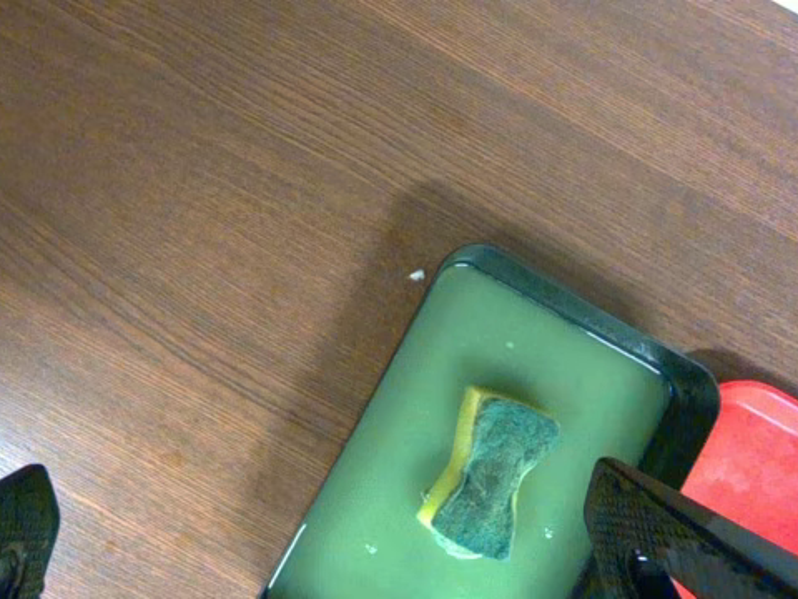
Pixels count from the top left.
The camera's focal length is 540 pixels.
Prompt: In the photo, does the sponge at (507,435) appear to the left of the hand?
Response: No.

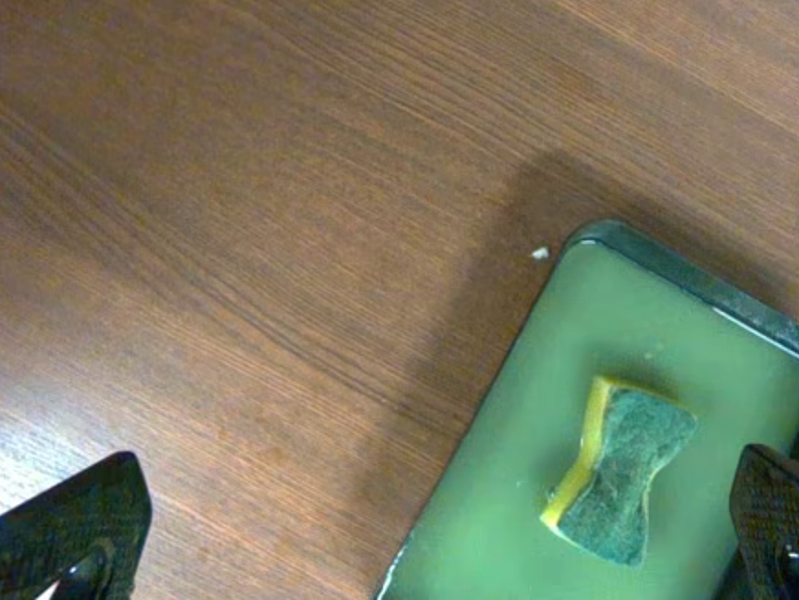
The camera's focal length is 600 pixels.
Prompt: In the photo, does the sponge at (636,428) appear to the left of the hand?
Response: No.

